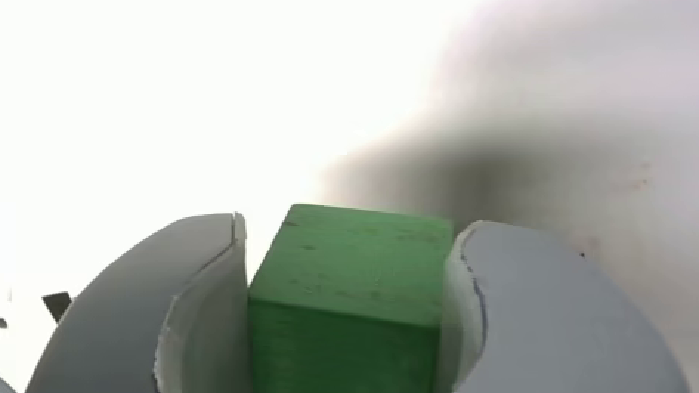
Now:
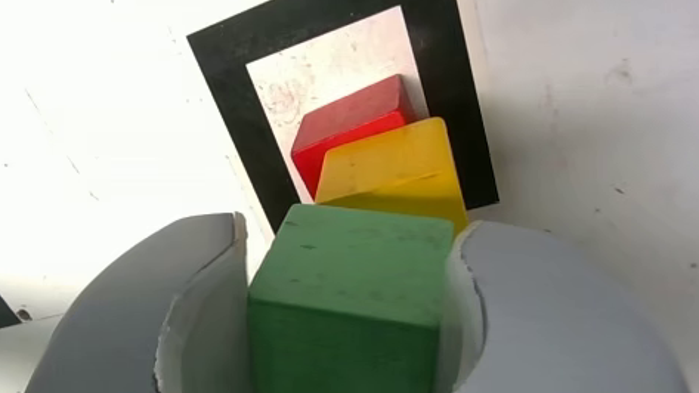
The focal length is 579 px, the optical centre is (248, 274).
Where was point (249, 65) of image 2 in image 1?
hidden
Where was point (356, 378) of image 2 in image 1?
on the gripper
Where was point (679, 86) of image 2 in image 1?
out of view
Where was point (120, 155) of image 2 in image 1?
hidden
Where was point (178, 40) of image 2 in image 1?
hidden
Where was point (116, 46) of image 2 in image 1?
hidden
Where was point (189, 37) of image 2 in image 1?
hidden
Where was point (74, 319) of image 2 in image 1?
on the gripper
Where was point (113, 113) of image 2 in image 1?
hidden
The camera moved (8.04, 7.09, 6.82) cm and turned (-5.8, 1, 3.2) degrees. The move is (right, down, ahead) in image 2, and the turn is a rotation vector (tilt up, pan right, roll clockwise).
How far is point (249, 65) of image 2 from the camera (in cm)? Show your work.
In image 1: hidden, so can't triangulate
Depth by eye ≈ 22.7 cm
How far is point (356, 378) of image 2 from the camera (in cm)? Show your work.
In image 1: it moves with the camera, so can't triangulate
Depth by eye ≈ 11.7 cm
